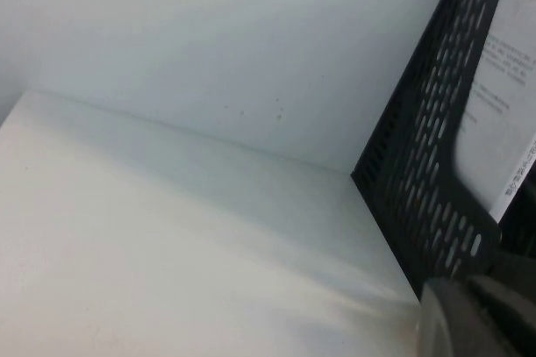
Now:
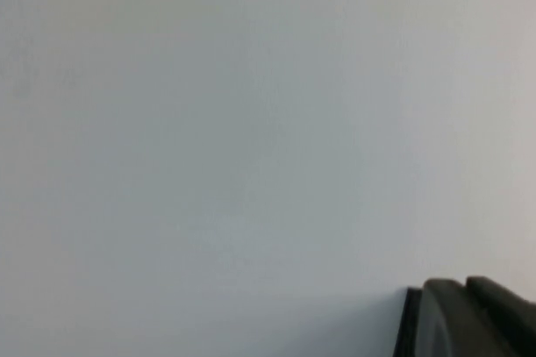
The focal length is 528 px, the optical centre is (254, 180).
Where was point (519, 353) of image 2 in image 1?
on the gripper
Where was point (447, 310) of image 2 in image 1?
on the gripper
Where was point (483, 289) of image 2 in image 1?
on the gripper
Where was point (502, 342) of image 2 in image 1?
on the gripper
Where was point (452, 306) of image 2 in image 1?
on the gripper
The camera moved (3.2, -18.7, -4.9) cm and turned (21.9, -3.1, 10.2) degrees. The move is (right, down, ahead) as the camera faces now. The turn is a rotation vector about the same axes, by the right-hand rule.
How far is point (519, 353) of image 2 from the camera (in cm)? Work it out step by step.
Same point in image 1: it moves with the camera, so can't triangulate
Estimated depth ≈ 8.4 cm
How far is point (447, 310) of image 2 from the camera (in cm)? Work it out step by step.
Same point in image 1: it moves with the camera, so can't triangulate
Estimated depth ≈ 9.5 cm
